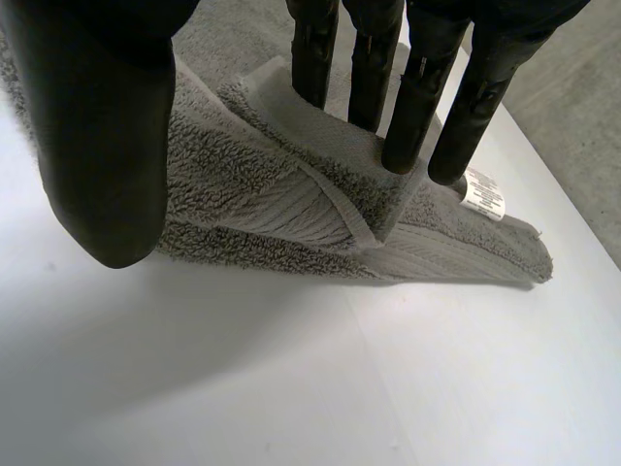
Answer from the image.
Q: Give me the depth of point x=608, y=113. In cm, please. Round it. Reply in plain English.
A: Around 54 cm.
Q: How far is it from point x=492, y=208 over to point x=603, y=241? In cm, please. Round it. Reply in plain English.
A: That's roughly 39 cm.
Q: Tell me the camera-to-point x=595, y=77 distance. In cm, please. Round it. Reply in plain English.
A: It's about 55 cm away.
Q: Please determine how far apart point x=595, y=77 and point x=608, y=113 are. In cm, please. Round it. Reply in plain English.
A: My estimate is 6 cm.
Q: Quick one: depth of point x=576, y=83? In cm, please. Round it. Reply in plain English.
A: About 56 cm from the camera.
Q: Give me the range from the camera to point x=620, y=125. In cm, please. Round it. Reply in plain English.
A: Its depth is about 53 cm.
